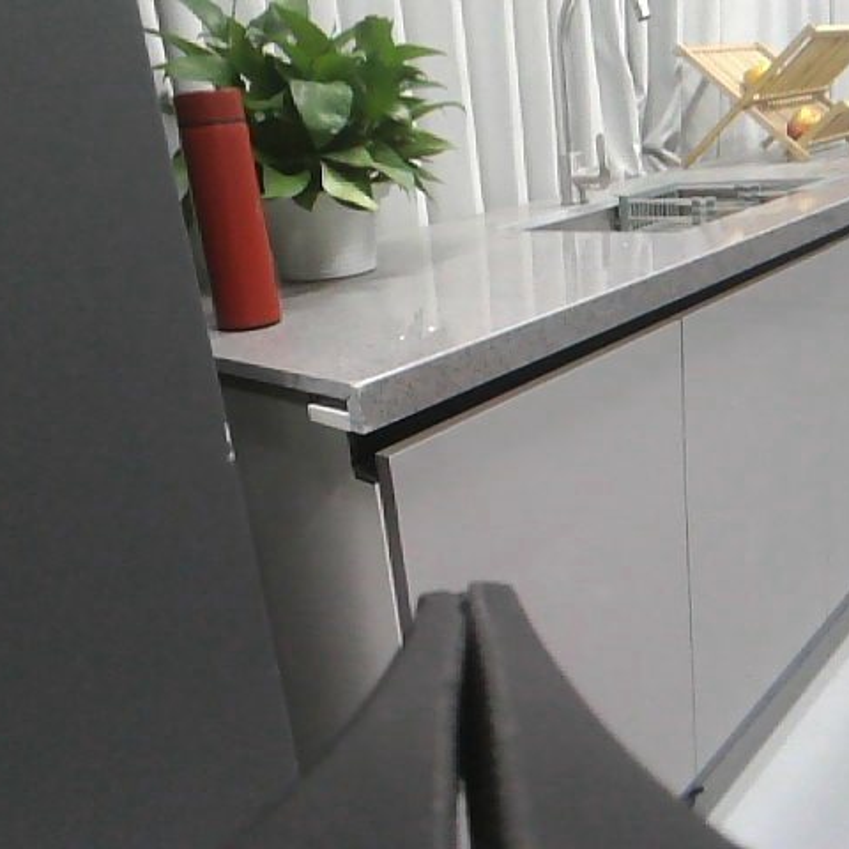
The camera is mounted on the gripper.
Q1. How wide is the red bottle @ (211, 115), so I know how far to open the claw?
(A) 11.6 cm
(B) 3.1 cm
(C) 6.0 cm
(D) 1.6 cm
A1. C

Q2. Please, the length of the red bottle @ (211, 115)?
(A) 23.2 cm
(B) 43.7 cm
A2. A

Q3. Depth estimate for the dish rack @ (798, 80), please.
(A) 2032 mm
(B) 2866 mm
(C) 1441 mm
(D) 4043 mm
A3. A

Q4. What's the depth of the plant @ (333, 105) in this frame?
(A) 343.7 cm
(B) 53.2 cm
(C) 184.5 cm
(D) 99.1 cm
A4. D

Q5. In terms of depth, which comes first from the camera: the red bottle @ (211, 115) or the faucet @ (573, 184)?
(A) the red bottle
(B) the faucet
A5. A

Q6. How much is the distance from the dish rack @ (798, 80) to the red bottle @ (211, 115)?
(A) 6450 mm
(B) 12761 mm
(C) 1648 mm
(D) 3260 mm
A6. C

